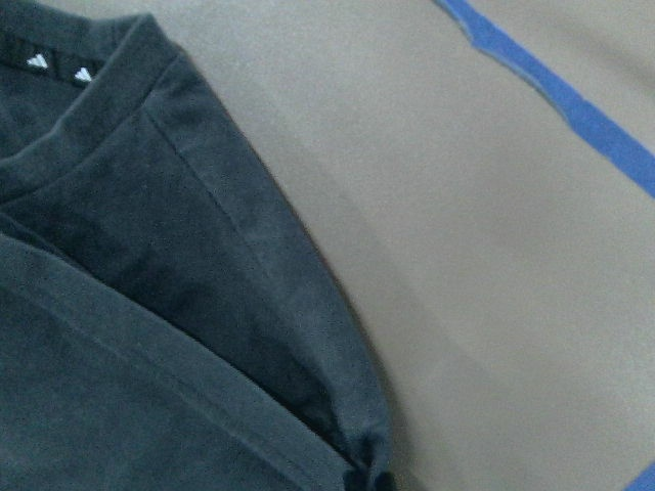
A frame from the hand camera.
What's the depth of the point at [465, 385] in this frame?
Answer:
16.3 centimeters.
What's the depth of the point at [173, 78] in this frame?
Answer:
15.7 centimeters.
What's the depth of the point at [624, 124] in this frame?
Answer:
15.1 centimeters.
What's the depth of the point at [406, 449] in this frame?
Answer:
16.7 centimeters.
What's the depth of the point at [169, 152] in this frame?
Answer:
16.3 centimeters.
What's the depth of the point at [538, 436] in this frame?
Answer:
16.2 centimeters.
